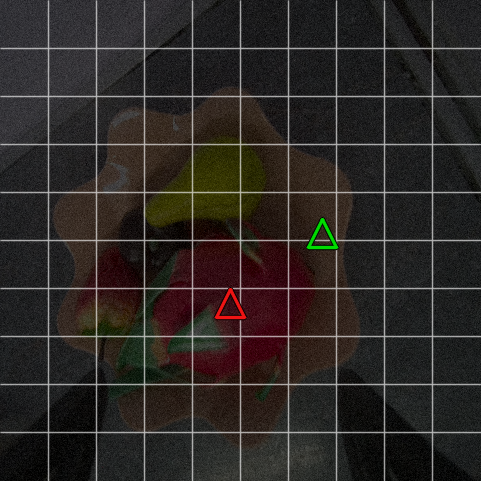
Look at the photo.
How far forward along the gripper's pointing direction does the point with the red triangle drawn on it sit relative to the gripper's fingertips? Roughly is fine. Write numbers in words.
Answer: sixty millimetres
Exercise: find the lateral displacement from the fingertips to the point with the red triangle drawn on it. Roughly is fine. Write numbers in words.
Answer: right: eight millimetres
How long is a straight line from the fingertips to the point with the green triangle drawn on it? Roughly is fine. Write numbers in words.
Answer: one hundred thirty-seven millimetres
